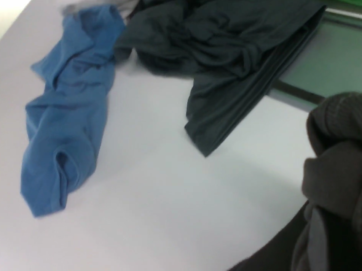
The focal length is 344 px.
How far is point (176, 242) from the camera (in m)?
0.353
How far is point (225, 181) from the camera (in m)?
0.356
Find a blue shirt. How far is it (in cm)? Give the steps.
Pixel: (65, 111)
Opposite edges: (27, 103), (106, 117)
Size in pixels = √((106 − 27)² + (117 − 103)²) = 80 px
Actual size ≈ 11.2 cm
Depth = focal length × actual size / size in pixels = 344 × 11.2 / 80 = 48.2 cm
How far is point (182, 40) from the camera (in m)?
0.421
